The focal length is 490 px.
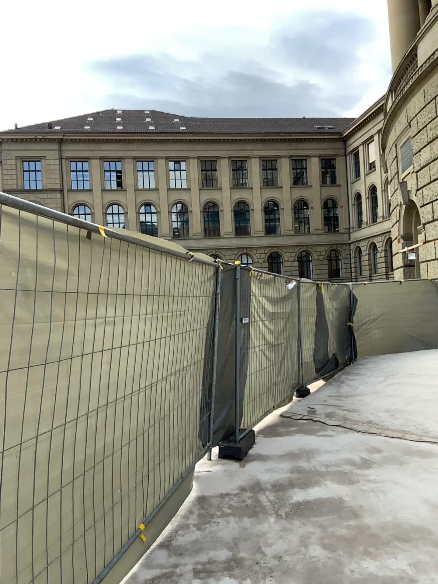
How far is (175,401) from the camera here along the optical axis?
12.6 ft

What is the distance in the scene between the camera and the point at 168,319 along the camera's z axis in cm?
357

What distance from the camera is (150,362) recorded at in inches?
127

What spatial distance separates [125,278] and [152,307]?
1.66ft

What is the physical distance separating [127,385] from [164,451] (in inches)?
38.1

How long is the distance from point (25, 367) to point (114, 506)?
125 cm

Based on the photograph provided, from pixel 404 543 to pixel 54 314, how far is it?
8.50 feet

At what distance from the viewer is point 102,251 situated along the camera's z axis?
248cm

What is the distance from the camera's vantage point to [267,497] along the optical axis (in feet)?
12.6

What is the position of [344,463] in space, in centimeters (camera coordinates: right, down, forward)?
(118, 164, 462)

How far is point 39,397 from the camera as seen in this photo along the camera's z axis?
2.00 m

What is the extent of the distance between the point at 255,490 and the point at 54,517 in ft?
7.20

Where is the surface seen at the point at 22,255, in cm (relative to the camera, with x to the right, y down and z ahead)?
(-78, -14, 192)

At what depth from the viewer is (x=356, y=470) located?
4.43 metres

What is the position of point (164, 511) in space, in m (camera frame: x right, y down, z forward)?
(-0.40, 1.60, 3.52)

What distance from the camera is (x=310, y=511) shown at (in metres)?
3.57

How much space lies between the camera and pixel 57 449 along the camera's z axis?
214cm
